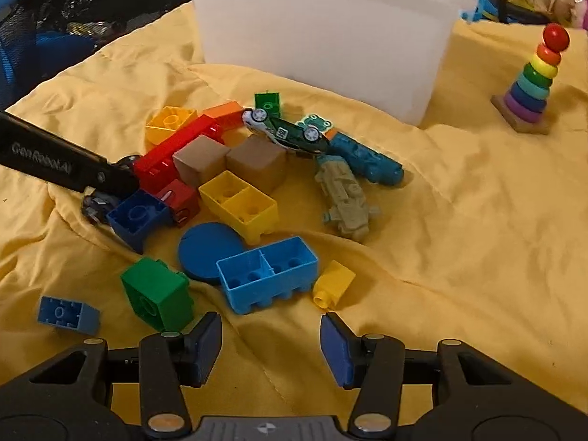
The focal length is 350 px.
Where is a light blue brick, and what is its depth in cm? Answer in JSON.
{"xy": [267, 273], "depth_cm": 17.8}
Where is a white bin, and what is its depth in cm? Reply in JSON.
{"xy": [323, 16], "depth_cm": 23.6}
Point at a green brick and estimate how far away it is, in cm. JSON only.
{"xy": [159, 294], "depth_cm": 15.8}
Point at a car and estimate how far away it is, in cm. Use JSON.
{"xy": [95, 207], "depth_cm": 21.3}
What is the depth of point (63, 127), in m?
0.288
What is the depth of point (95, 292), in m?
0.189
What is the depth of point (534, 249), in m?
0.203
